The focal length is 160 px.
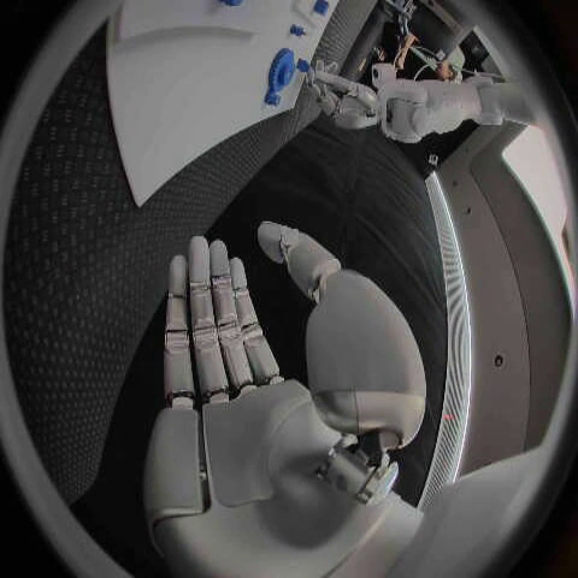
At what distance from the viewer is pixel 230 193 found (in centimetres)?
29.6

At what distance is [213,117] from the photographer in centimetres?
13.3

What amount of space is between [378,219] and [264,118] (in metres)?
1.158

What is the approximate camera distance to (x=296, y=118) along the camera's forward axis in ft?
1.276

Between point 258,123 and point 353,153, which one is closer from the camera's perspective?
point 258,123

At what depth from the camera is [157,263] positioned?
0.174 meters

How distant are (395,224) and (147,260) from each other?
1.504m

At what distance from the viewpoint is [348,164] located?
48.48 inches

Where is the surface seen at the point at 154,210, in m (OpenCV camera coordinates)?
(-0.134, -0.066, 0.130)

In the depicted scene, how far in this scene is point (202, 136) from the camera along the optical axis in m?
0.138

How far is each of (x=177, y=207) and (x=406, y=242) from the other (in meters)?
1.468

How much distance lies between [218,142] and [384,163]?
1.979 metres

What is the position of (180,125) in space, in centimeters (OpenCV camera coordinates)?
(-9.5, -11.9, 10.2)

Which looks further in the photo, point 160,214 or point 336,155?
point 336,155

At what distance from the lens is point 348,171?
1.196m

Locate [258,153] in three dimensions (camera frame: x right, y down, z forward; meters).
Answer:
(-0.056, -0.239, 0.309)

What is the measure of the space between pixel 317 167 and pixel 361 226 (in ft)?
1.676

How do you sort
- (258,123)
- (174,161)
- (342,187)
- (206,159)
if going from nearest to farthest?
(174,161)
(206,159)
(258,123)
(342,187)

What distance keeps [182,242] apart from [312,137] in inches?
61.40

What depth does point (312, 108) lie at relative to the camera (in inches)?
18.18

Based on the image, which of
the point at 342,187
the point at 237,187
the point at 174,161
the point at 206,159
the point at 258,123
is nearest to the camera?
the point at 174,161

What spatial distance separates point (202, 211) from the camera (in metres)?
0.231
